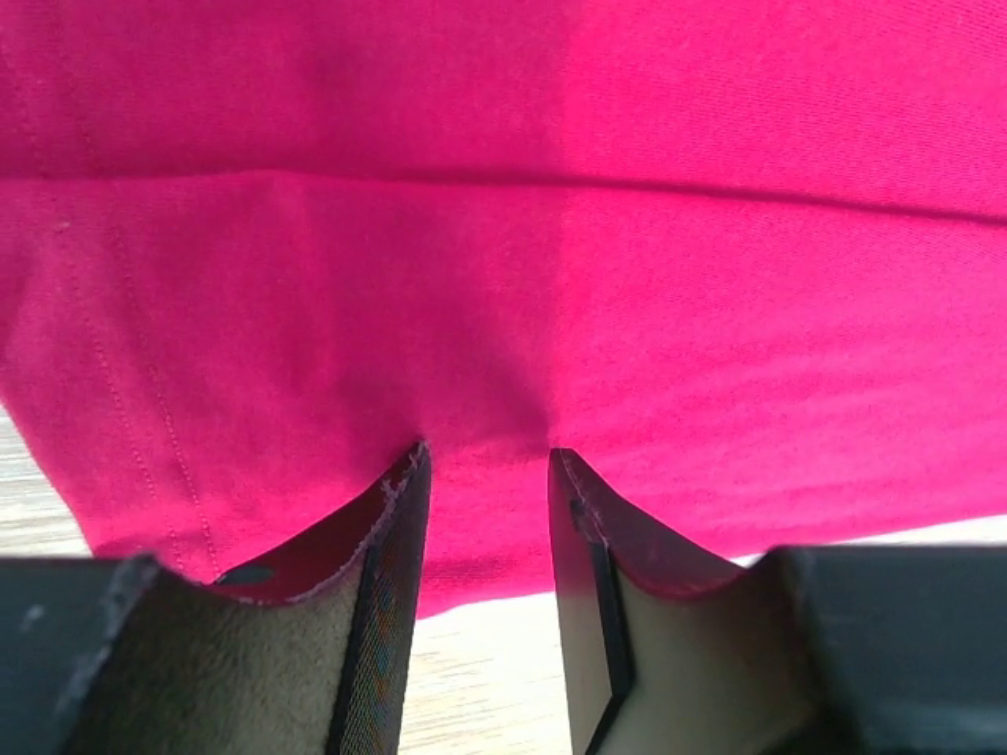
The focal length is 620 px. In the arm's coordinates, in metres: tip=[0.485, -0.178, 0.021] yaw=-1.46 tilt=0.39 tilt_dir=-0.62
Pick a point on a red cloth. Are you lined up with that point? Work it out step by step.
Red cloth: at (683, 239)
Going straight down, the gripper lands at: (489, 451)
Error right in the image ~ 0.043 m
Error up in the image ~ 0.051 m
Image right, in the arm's axes = (cos(yaw), sin(yaw)) = (cos(-1.46), sin(-1.46)) = (0.111, -0.994)
Image up, in the arm's axes = (-sin(yaw), cos(yaw)) = (0.994, 0.111)
Move = error right * image right + error up * image up = 0.043 * (0.111, -0.994) + 0.051 * (0.994, 0.111) = (0.055, -0.037) m
Target = tip + move = (0.485, -0.178) + (0.055, -0.037) = (0.540, -0.215) m
Length of the move = sqrt(0.055**2 + (-0.037)**2) = 0.066 m
Lined up (within 0.02 m)? 0.066 >= 0.02, so no
